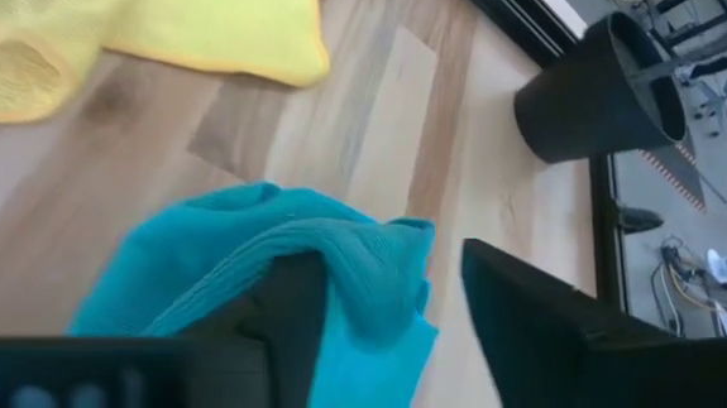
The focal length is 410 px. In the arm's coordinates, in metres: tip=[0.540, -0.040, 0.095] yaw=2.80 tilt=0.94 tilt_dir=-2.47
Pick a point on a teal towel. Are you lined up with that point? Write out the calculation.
Teal towel: pixel (196, 255)
Spot straight below the gripper: (244, 296)
Error right in the image ≈ -0.029 m
Error up in the image ≈ 0.011 m
Image right, in the arm's axes = (cos(yaw), sin(yaw)) = (cos(2.80), sin(2.80)) = (-0.942, 0.335)
Image up, in the arm's axes = (-sin(yaw), cos(yaw)) = (-0.335, -0.942)
Move = error right × image right + error up × image up = -0.029 × (-0.942, 0.335) + 0.011 × (-0.335, -0.942) = (0.024, -0.020) m
Goal = tip + move = (0.540, -0.040) + (0.024, -0.020) = (0.564, -0.060) m
Length of the move = √(0.024² + (-0.020)²) = 0.031 m
Lined up (within 0.02 m)? 0.031 ≥ 0.02, so no
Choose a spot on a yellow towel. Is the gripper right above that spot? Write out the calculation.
Yellow towel: pixel (213, 12)
Spot straight below the gripper: (244, 296)
Error right in the image ≈ -0.038 m
Error up in the image ≈ 0.145 m
Image right, in the arm's axes = (cos(yaw), sin(yaw)) = (cos(2.80), sin(2.80)) = (-0.942, 0.335)
Image up, in the arm's axes = (-sin(yaw), cos(yaw)) = (-0.335, -0.942)
Move = error right × image right + error up × image up = -0.038 × (-0.942, 0.335) + 0.145 × (-0.335, -0.942) = (-0.013, -0.149) m
Goal = tip + move = (0.540, -0.040) + (-0.013, -0.149) = (0.527, -0.189) m
Length of the move = √((-0.013)² + (-0.149)²) = 0.150 m
Lined up (within 0.02 m)? 0.150 ≥ 0.02, so no
